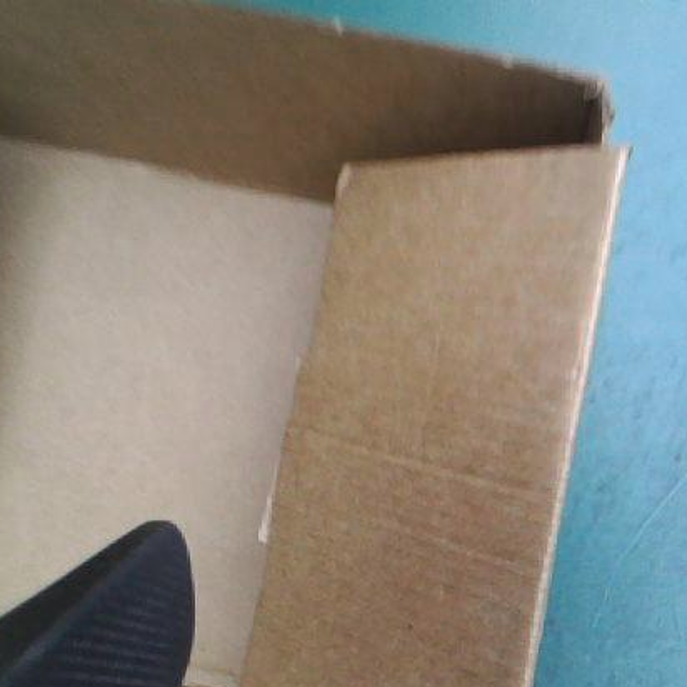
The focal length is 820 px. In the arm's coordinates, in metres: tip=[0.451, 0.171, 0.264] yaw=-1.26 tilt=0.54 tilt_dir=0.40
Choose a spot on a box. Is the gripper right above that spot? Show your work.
Box: at (205, 199)
Spot straight below the gripper: (486, 550)
Error right in the image ≈ -0.111 m
Error up in the image ≈ 0.125 m
Image right, in the arm's axes = (cos(yaw), sin(yaw)) = (cos(-1.26), sin(-1.26)) = (0.306, -0.952)
Image up, in the arm's axes = (-sin(yaw), cos(yaw)) = (0.952, 0.306)
Move = error right × image right + error up × image up = -0.111 × (0.306, -0.952) + 0.125 × (0.952, 0.306) = (0.085, 0.144) m
Target = tip + move = (0.451, 0.171) + (0.085, 0.144) = (0.536, 0.315) m
Length of the move = √(0.085² + 0.144²) = 0.167 m
Lined up (within 0.02 m)? 0.167 ≥ 0.02, so no
